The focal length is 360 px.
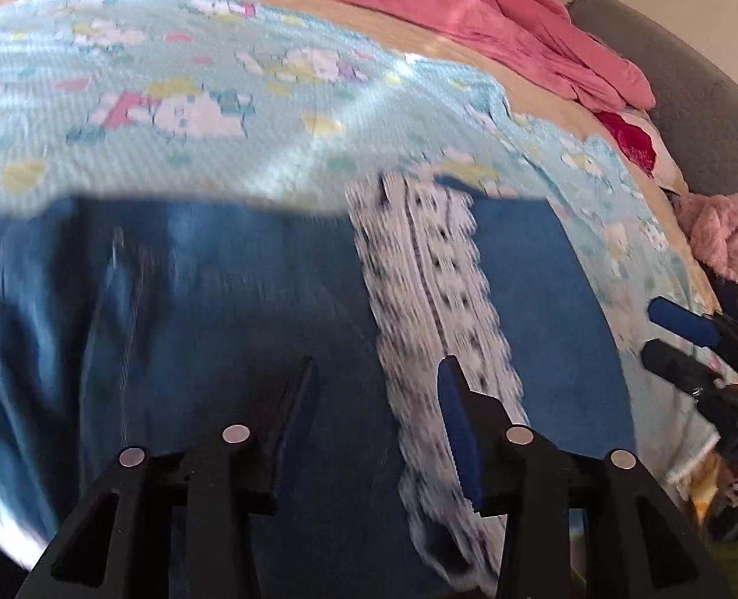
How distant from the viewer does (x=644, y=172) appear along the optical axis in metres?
0.776

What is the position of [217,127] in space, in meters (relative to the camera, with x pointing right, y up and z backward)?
(-0.102, 0.113, -0.203)

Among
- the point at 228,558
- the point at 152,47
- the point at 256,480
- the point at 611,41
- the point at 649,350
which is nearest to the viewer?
the point at 228,558

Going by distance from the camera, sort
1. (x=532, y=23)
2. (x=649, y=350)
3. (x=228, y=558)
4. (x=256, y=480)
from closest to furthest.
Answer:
(x=228, y=558) < (x=256, y=480) < (x=649, y=350) < (x=532, y=23)

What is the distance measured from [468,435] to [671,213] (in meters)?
1.052

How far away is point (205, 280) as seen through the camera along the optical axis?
0.131m

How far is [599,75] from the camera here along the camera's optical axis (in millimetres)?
797

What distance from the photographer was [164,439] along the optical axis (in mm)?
87

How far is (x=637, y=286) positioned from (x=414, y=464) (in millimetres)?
340

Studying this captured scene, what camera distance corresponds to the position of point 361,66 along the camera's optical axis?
0.323 m

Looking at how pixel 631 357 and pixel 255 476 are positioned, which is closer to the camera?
pixel 255 476

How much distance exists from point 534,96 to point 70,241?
2.677 ft

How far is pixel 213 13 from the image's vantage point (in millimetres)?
298

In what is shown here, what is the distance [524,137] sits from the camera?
40.2 centimetres

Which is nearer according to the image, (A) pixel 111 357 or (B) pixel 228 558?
(B) pixel 228 558

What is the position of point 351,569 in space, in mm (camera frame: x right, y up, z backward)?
(-7, -98, -103)

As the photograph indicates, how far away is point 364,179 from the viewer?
227 millimetres

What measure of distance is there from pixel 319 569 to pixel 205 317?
0.100 meters

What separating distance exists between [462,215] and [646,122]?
1.264m

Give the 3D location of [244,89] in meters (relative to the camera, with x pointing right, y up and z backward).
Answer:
(-0.100, 0.164, -0.236)

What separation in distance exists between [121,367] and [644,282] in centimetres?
46.4

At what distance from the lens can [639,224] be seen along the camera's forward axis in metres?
0.465

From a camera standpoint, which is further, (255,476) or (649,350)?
(649,350)
